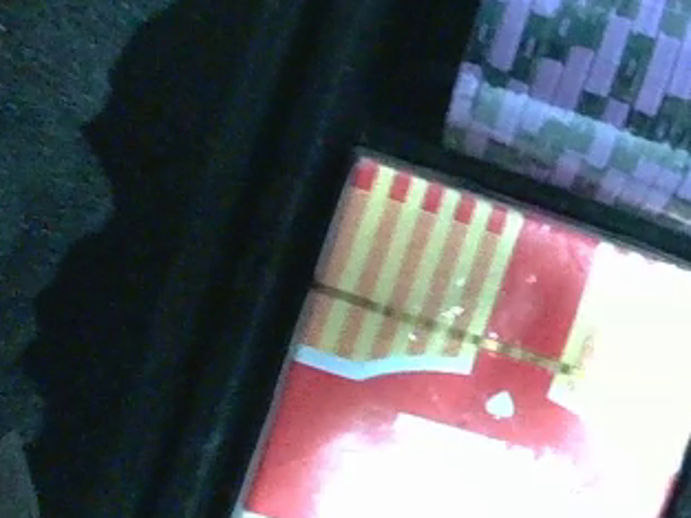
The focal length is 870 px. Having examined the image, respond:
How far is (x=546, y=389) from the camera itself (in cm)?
13.3

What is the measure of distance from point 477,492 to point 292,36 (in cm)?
7.5

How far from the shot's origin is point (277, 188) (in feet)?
0.426

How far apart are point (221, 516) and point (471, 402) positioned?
4.3 centimetres

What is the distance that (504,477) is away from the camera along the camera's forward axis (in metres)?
0.135

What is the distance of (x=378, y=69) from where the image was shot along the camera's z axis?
131mm

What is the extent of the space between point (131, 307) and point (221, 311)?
0.043 feet

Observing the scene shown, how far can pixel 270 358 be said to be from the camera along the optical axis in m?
0.135

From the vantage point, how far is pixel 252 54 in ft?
0.416

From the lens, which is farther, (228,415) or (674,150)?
(228,415)

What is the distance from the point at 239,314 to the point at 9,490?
4.4cm

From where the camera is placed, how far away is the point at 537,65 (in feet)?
0.379

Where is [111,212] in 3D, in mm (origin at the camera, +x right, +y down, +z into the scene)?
(-33, -7, 126)

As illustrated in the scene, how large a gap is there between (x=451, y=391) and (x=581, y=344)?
21 millimetres

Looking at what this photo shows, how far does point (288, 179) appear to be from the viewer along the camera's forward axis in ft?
0.424

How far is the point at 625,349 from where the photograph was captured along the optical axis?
0.133 meters

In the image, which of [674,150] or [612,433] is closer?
[674,150]

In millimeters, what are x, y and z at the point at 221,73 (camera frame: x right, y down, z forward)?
(-18, -27, 126)

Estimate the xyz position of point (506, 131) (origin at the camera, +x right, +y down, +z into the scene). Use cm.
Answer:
(2.3, -1.9, 12.3)
